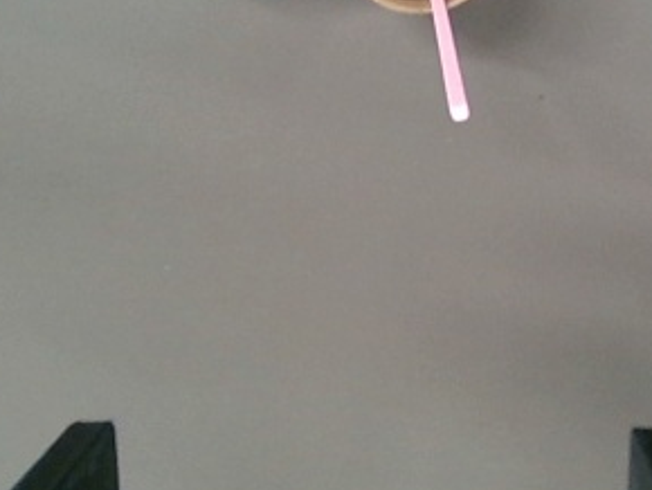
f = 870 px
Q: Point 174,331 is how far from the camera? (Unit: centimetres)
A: 63.0 centimetres
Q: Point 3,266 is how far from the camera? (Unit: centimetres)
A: 63.1 centimetres
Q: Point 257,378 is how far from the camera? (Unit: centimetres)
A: 63.3 centimetres
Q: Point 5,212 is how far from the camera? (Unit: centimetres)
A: 61.9 centimetres
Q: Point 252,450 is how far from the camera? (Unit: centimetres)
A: 65.2 centimetres
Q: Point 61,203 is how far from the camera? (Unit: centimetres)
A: 61.1 centimetres
